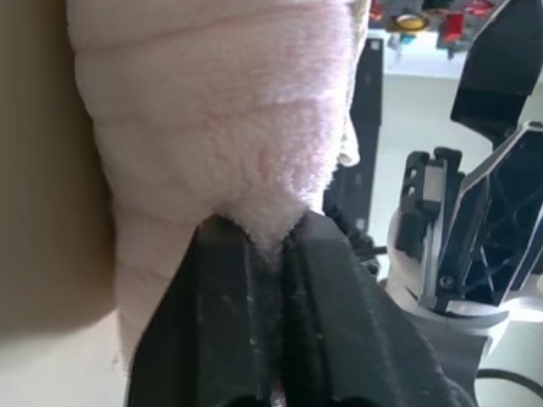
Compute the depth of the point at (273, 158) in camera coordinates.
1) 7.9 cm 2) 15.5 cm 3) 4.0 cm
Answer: 1
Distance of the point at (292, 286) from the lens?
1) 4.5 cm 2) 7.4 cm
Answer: 2
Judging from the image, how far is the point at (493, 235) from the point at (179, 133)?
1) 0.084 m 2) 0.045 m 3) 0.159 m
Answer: 3
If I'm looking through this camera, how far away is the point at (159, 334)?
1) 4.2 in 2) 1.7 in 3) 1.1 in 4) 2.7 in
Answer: 4
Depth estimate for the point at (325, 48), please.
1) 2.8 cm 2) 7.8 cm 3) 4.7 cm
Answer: 2
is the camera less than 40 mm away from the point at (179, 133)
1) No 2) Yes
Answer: 1
